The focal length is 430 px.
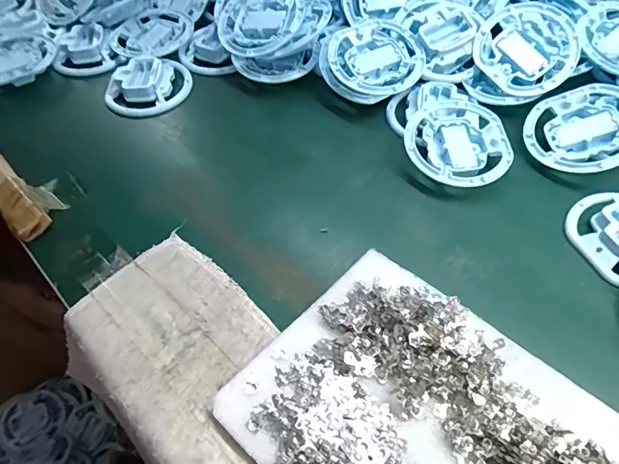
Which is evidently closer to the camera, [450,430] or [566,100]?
[450,430]

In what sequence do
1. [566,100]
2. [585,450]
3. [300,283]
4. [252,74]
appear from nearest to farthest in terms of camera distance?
[585,450]
[300,283]
[566,100]
[252,74]

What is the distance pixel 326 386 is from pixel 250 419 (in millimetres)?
57

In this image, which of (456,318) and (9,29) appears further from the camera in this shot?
(9,29)

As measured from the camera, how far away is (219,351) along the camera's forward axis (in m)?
0.336

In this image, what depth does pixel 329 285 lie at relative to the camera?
0.362 metres

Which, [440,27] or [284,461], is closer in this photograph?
[284,461]

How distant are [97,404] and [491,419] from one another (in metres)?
0.796

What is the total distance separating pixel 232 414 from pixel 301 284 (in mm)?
119

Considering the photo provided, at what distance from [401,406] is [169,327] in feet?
0.623

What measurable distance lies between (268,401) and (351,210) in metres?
0.197

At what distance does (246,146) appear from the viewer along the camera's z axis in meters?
0.498

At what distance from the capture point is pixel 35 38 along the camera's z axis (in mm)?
630

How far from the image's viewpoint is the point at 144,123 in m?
0.528

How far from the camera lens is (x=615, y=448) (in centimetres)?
27.8

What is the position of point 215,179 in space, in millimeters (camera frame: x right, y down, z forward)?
(-101, -56, 475)

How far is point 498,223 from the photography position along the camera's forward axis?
0.408m

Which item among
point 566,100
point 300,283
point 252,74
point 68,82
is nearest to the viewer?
point 300,283

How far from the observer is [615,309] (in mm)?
348

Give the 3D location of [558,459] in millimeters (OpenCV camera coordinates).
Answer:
(159, 146, 267)

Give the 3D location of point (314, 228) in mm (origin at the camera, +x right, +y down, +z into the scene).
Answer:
(5, -2, 408)

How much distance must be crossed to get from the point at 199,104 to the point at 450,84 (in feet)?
0.979

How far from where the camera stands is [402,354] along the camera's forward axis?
12.09 inches
